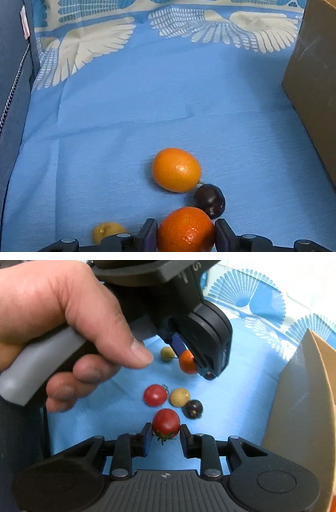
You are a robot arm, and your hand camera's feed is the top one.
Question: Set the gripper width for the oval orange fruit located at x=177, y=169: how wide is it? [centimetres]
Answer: Roughly 4.1 cm.

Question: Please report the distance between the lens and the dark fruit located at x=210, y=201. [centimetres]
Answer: Roughly 19.3 cm.

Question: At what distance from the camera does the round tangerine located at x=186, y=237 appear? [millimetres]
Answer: Roughly 136 mm.

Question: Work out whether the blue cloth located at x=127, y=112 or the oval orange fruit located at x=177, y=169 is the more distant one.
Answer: The blue cloth.

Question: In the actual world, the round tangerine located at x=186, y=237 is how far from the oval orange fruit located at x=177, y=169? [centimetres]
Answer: Roughly 7.4 cm.

